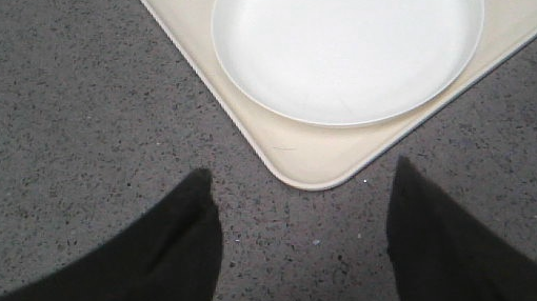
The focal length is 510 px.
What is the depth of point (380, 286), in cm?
27.1
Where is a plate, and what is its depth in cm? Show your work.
Position in the image: (347, 18)
Edges: (212, 19), (482, 19)
Size in the image = 482 - 212 = 270 px
Real size ≈ 18.1 cm
Depth = focal length * real size / size in the image = 510 * 18.1 / 270 = 34.2 cm
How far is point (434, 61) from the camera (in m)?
0.335
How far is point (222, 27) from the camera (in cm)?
35.9
